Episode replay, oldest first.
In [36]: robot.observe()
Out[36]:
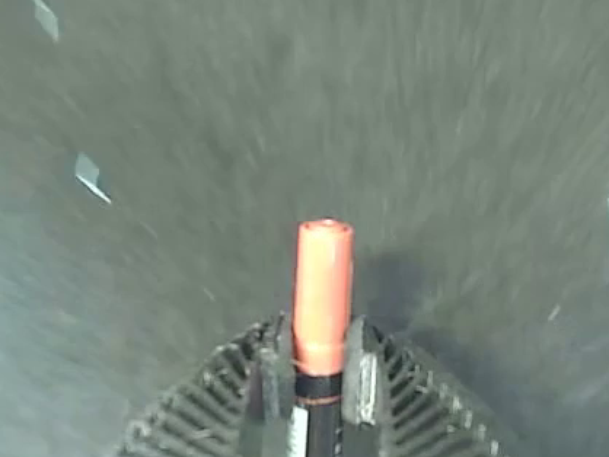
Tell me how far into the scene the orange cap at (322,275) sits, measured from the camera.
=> approximately 128 millimeters
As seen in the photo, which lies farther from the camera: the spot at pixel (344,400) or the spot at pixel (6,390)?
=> the spot at pixel (6,390)
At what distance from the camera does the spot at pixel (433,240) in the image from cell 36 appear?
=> approximately 153 millimeters
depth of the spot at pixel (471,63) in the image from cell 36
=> approximately 146 millimeters
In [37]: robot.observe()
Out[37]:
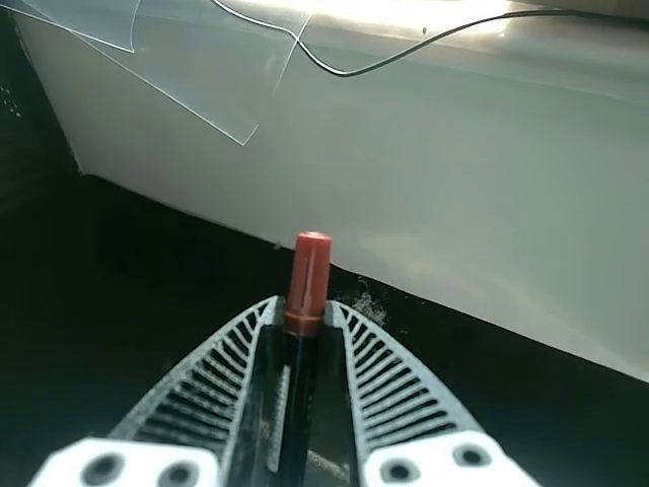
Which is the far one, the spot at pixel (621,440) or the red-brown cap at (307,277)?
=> the spot at pixel (621,440)
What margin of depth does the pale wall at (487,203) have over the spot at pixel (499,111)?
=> approximately 58 millimeters
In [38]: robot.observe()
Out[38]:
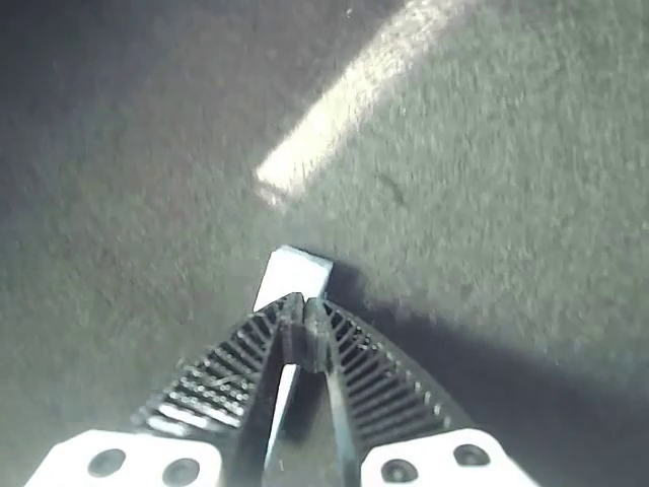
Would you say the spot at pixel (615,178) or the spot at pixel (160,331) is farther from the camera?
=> the spot at pixel (160,331)
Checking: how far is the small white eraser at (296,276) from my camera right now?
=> approximately 144 millimeters
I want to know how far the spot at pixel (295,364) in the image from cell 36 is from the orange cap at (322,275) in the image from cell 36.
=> approximately 19 millimeters
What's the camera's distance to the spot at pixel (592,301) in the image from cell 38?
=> approximately 128 millimeters
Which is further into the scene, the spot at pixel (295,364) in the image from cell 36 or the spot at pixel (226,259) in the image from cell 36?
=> the spot at pixel (226,259) in the image from cell 36
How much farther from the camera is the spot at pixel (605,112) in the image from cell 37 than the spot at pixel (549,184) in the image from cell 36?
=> 122 millimeters
